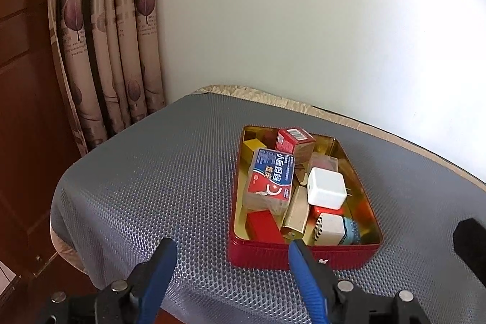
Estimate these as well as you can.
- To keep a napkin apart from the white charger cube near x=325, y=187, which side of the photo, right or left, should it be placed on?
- left
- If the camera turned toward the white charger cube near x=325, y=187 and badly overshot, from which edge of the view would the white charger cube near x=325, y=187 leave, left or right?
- left
